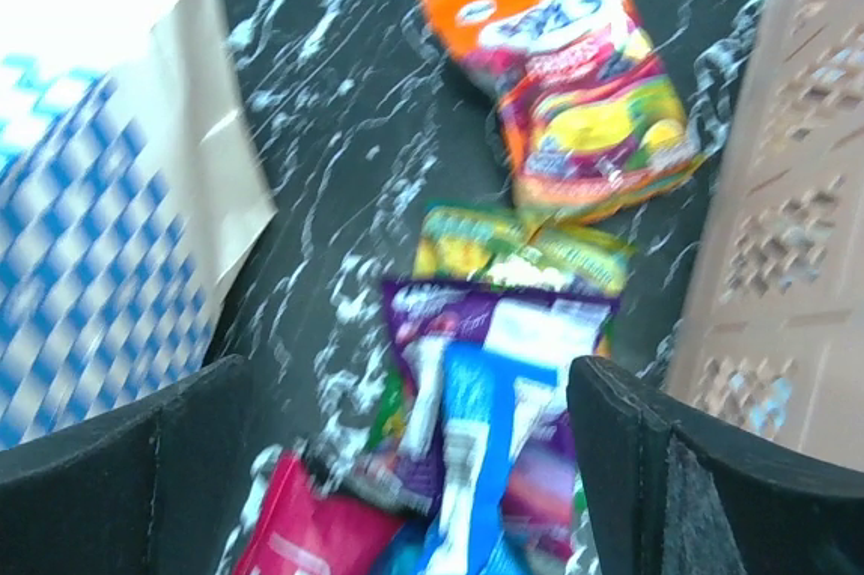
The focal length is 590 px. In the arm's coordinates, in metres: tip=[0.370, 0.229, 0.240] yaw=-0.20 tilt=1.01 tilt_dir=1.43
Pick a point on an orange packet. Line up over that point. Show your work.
Orange packet: pixel (541, 26)
Where the gripper would land: (443, 371)
Gap right in the picture ≈ 0.057 m
Gap up in the picture ≈ 0.207 m
Picture right, in the arm's axes = (cos(yaw), sin(yaw)) = (cos(-0.20), sin(-0.20)) = (0.980, -0.199)
Picture up, in the arm's axes = (-sin(yaw), cos(yaw)) = (0.199, 0.980)
Move = gap right × picture right + gap up × picture up = 0.057 × (0.980, -0.199) + 0.207 × (0.199, 0.980) = (0.097, 0.192) m
New position = tip + move = (0.370, 0.229) + (0.097, 0.192) = (0.467, 0.421) m
Distance to move = √(0.097² + 0.192²) = 0.215 m
Lined up before the move (within 0.02 m)? 0.215 ≥ 0.02, so no
